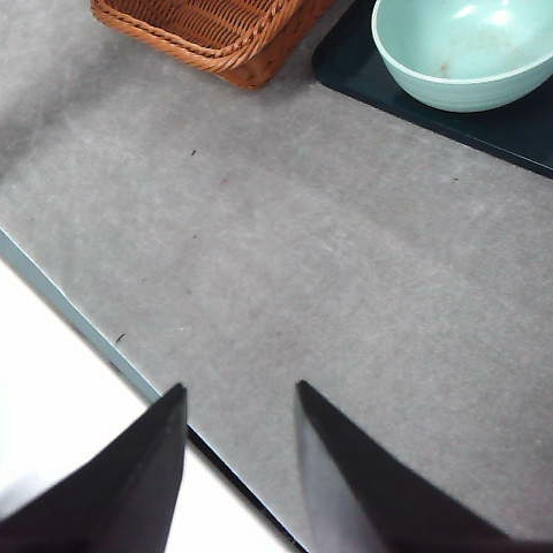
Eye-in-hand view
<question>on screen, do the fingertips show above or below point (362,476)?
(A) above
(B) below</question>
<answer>A</answer>
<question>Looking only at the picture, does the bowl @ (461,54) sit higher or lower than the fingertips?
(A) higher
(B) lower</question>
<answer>A</answer>
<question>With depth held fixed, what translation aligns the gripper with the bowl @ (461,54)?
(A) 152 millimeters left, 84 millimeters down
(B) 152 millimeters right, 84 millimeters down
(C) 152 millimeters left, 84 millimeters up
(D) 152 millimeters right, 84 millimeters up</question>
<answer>D</answer>
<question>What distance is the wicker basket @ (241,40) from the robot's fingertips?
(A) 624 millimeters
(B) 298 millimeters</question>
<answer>B</answer>
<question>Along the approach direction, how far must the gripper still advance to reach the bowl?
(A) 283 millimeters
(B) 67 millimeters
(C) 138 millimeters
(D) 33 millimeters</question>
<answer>A</answer>
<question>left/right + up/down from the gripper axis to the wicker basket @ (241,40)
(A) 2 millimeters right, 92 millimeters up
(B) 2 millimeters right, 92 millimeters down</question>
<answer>A</answer>
